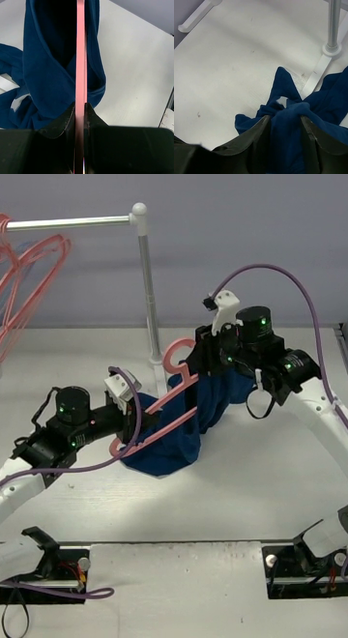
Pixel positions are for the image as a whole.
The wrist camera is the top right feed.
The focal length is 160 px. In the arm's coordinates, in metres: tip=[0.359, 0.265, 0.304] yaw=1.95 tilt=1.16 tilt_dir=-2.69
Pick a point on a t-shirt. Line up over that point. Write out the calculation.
T-shirt: pixel (335, 97)
Spot straight below the gripper: (285, 119)
Gap right in the image ≈ 0.081 m
Gap up in the image ≈ 0.095 m
Image right, in the arm's axes = (cos(yaw), sin(yaw)) = (cos(1.95), sin(1.95)) = (-0.370, 0.929)
Image up, in the arm's axes = (-sin(yaw), cos(yaw)) = (-0.929, -0.370)
Move = gap right × image right + gap up × image up = 0.081 × (-0.370, 0.929) + 0.095 × (-0.929, -0.370) = (-0.118, 0.040) m
Goal = tip + move = (0.359, 0.265) + (-0.118, 0.040) = (0.241, 0.305) m
Length of the move = √((-0.118)² + 0.040²) = 0.125 m
Lined up before the move (within 0.02 m)? 0.125 ≥ 0.02, so no
